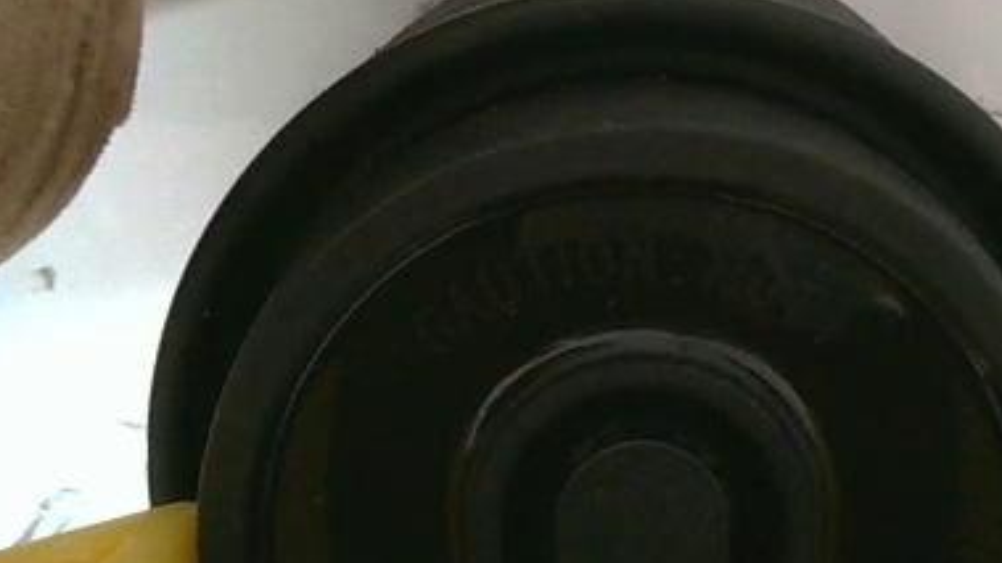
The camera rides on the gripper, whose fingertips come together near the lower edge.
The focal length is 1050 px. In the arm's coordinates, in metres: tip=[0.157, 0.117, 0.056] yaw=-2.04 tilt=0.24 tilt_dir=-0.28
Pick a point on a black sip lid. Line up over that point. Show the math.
Black sip lid: at (646, 315)
Going straight down, the gripper lands at: (649, 557)
Offset right in the image ≈ 0.001 m
Offset up in the image ≈ 0.027 m
Image right, in the arm's axes = (cos(yaw), sin(yaw)) = (cos(-2.04), sin(-2.04)) = (-0.452, -0.892)
Image up, in the arm's axes = (-sin(yaw), cos(yaw)) = (0.892, -0.452)
Move = offset right × image right + offset up × image up = 0.001 × (-0.452, -0.892) + 0.027 × (0.892, -0.452) = (0.024, -0.013) m
Goal = tip + move = (0.157, 0.117) + (0.024, -0.013) = (0.181, 0.104) m
Distance to move = √(0.024² + (-0.013)²) = 0.027 m
Lined up before the move (within 0.02 m)? 0.027 ≥ 0.02, so no
